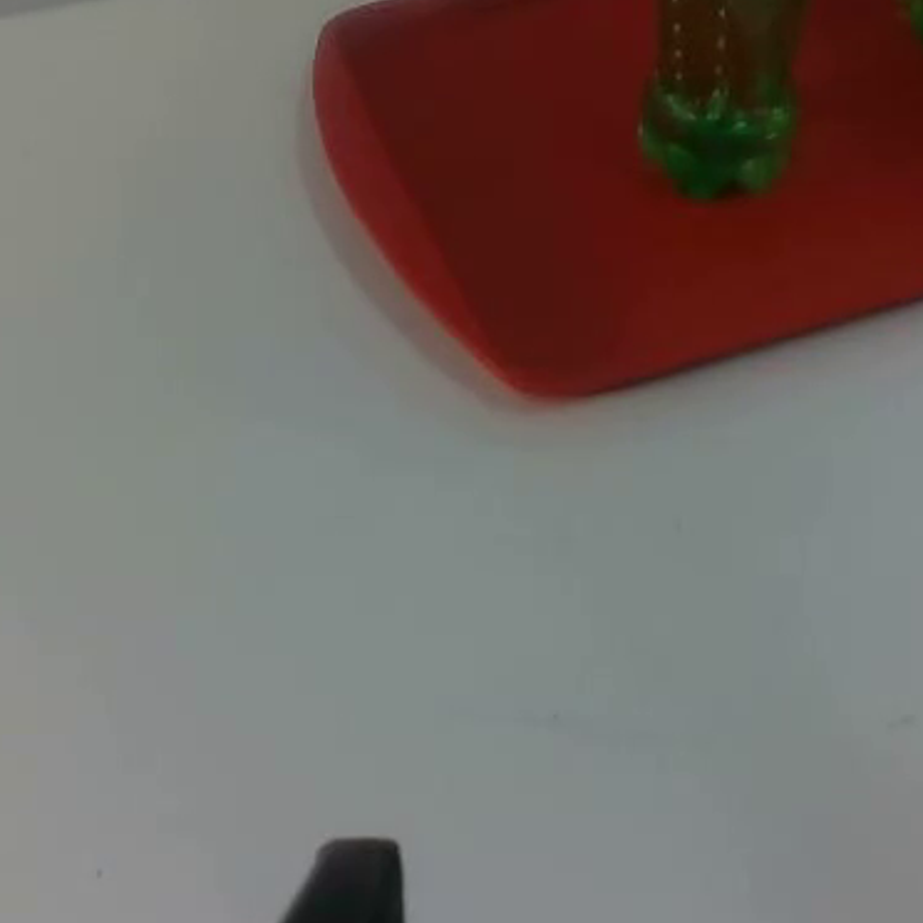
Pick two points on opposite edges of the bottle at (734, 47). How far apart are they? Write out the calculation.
True size: about 5.0 cm
Endpoints: (658, 43), (794, 51)
Apparent size = sqrt((794 - 658)^2 + (51 - 43)^2) = 136 px
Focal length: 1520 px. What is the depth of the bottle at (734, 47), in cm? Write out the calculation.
Distance from the camera = focal length * true size / apparent size = 1520 * 5.0 / 136 = 55.9 cm
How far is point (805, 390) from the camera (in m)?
0.54
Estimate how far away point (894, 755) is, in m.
0.45
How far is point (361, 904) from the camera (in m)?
0.10
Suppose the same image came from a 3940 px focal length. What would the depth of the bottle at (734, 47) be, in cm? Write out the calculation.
Distance from the camera = focal length * true size / apparent size = 3940 * 5.0 / 136 = 144.9 cm
